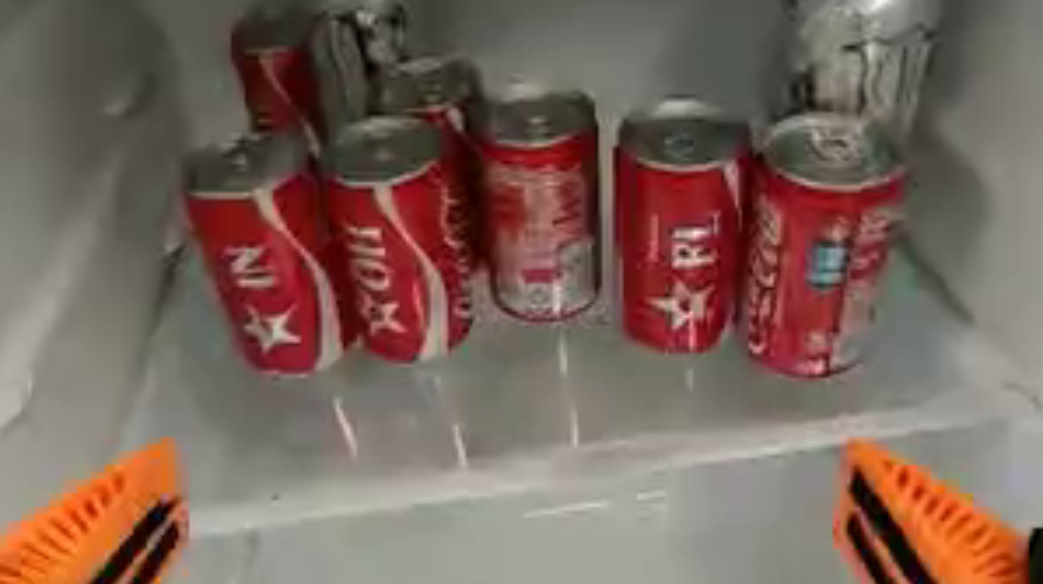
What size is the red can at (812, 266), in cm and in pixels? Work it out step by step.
True span ~ 10.8 cm
Opposite edges: (791, 372), (842, 118)
Span in the image = sqrt((842 - 791)**2 + (372 - 118)**2) = 259 px
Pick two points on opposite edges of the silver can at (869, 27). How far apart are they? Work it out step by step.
True span ~ 6.2 cm
Opposite edges: (780, 7), (934, 42)
Span in the image = sqrt((934 - 780)**2 + (42 - 7)**2) = 158 px
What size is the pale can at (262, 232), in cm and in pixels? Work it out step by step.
True span ~ 11.0 cm
Opposite edges: (232, 141), (310, 374)
Span in the image = sqrt((310 - 232)**2 + (374 - 141)**2) = 246 px
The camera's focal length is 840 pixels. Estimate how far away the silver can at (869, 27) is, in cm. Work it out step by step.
Depth = focal length * true span / span in the image = 840 * 6.2 / 158 = 33.0 cm
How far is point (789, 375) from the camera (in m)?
0.363
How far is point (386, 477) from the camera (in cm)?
34.2
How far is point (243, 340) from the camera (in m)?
0.383
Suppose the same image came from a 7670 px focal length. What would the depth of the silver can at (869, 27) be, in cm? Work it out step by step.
Depth = focal length * true span / span in the image = 7670 * 6.2 / 158 = 301.0 cm
